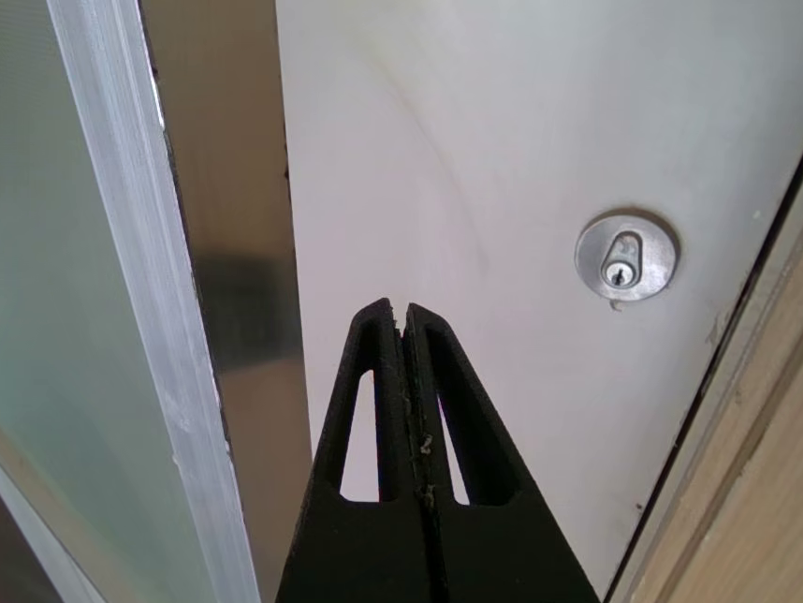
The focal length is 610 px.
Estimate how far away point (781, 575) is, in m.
0.171
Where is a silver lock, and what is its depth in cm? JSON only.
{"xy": [626, 255], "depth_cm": 29.1}
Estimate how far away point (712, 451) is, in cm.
17.2
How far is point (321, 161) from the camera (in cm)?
37.1
